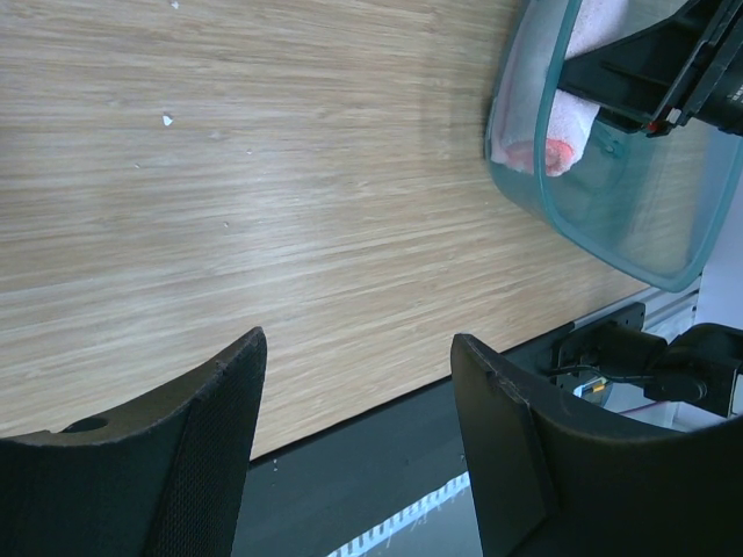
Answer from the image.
### Identify whether the towel located at <599, 22> is left or right of the gripper in the image.
right

### The towel located at <599, 22> is how far from the camera, in m? Round it.
~0.32m

